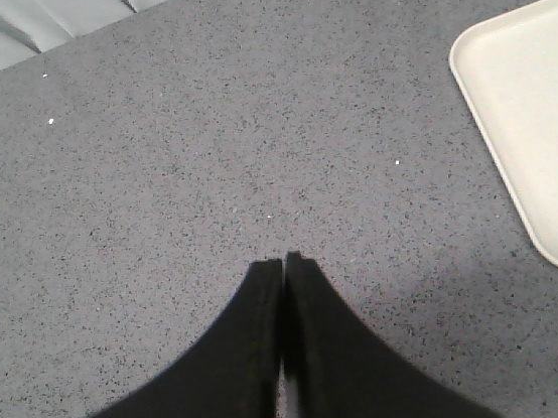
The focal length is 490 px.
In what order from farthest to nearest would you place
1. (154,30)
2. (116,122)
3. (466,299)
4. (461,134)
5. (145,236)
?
(154,30) → (116,122) → (145,236) → (461,134) → (466,299)

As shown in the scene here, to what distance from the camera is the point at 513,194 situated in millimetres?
343

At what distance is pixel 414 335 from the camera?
344mm

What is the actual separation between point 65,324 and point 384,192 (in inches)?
11.77

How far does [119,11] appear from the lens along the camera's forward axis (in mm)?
586

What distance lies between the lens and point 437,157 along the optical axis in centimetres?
38.6

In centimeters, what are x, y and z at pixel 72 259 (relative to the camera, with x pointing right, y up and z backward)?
(-19.5, -4.7, -47.4)

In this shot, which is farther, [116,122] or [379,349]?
[116,122]

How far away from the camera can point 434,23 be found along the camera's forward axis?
0.437 m

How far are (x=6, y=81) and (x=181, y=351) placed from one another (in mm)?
446

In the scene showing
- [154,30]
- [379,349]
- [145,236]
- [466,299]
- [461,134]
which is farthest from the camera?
[154,30]

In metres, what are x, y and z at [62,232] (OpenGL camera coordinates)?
(-0.212, -0.022, -0.491)

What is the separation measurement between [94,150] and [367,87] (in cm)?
29.1

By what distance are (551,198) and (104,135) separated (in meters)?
0.423

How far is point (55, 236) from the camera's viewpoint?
0.492m

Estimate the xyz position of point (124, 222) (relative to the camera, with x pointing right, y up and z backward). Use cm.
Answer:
(-14.6, -1.2, -47.0)

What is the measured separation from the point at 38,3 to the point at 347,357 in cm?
60.9

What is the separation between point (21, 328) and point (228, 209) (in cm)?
21.9

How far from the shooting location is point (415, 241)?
0.368m

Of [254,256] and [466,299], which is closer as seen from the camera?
[466,299]

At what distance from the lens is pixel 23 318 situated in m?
0.465

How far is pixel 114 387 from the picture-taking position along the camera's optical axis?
0.407 meters

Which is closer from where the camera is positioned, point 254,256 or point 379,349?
point 379,349
